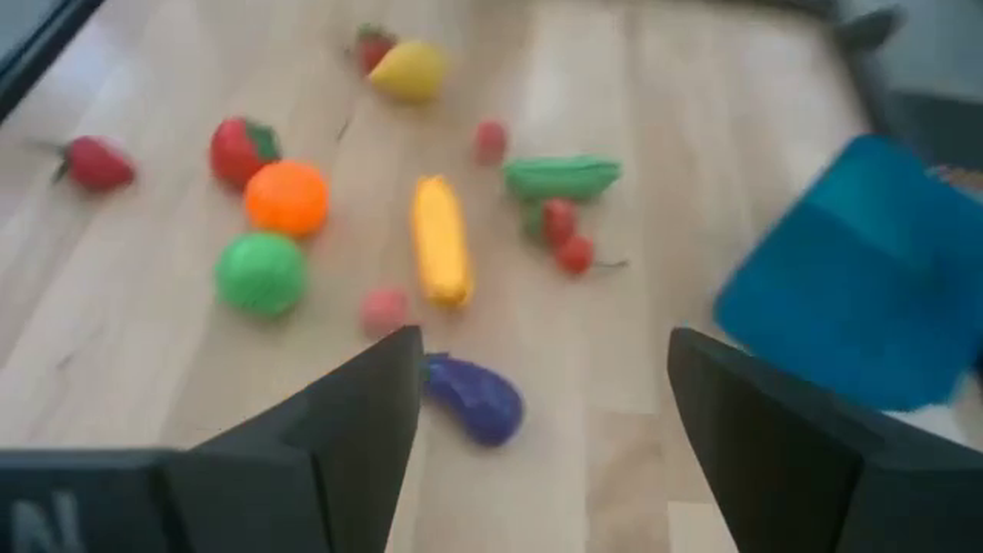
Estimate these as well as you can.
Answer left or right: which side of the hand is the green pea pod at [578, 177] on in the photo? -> right
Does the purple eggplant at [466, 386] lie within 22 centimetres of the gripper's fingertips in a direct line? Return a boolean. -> true
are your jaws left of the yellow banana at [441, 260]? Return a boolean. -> false
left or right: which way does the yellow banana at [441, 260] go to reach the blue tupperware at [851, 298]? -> right
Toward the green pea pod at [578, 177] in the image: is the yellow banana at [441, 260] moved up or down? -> up
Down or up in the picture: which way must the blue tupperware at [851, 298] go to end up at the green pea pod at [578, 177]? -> up
